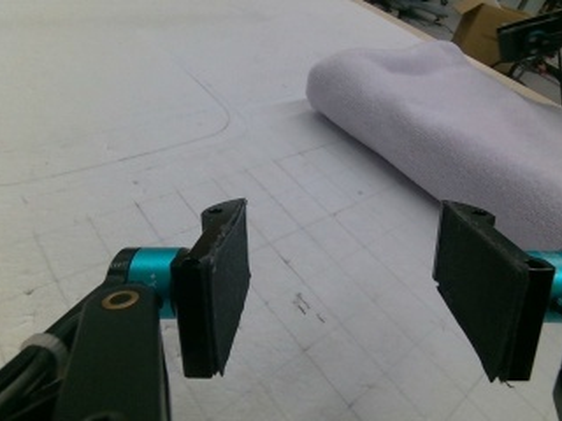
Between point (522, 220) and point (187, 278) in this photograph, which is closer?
point (187, 278)

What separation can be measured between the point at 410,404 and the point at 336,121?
17.6cm

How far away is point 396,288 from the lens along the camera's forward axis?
0.167 meters

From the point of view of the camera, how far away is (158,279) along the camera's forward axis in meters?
0.079

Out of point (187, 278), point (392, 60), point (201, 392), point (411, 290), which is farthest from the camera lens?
point (392, 60)

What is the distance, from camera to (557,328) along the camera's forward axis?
0.168 meters

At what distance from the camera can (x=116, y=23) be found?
1.010 ft

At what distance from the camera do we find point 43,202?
164 millimetres

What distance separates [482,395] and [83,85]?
260 mm

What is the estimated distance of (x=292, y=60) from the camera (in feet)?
1.068

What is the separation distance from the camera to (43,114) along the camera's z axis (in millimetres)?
207

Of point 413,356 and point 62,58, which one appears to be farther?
point 62,58

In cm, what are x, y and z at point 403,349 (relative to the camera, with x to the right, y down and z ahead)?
(4.8, 5.4, 14.6)

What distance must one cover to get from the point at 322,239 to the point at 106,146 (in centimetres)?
11.9

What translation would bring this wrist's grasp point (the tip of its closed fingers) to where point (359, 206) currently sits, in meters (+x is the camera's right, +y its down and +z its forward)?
(0.025, -0.010, 0.091)

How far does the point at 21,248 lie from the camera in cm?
14.7

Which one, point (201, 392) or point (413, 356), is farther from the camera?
point (413, 356)

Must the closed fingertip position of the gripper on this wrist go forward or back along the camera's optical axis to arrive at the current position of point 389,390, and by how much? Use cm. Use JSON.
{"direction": "forward", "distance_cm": 2.0}

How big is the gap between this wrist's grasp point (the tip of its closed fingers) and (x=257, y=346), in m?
0.054

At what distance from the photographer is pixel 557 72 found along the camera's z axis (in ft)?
8.219

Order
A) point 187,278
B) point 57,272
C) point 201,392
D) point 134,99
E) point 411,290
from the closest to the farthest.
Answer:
1. point 187,278
2. point 201,392
3. point 57,272
4. point 411,290
5. point 134,99

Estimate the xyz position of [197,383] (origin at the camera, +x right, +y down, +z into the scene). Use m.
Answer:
(-0.026, 0.055, 0.122)

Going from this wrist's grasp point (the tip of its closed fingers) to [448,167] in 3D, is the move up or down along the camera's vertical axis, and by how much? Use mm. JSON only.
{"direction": "up", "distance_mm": 31}

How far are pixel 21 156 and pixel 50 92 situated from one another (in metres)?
0.060

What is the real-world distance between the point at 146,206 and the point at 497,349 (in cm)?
14.8

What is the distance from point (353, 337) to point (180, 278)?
0.093m

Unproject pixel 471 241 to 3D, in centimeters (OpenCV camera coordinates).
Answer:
(4.3, 0.7, 8.4)
